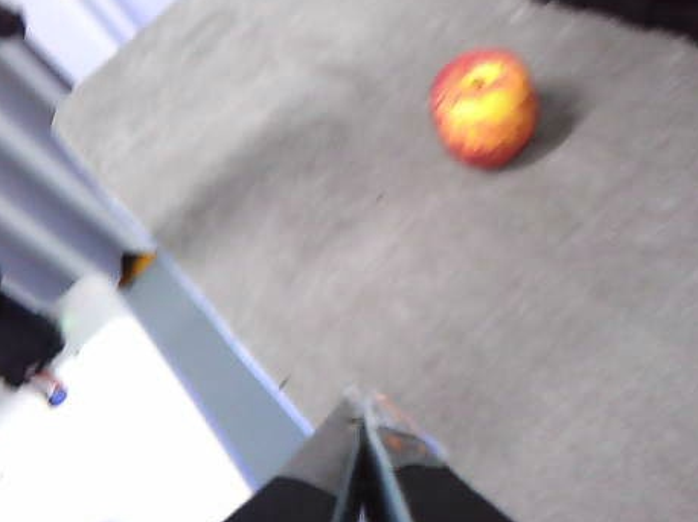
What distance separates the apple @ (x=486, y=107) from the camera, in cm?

43.9 cm.

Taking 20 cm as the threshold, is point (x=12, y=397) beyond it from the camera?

Yes.

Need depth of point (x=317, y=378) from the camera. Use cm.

44.9 cm.

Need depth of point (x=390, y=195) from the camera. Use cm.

51.3 cm.

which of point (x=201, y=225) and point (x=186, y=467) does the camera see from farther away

Point (x=201, y=225).

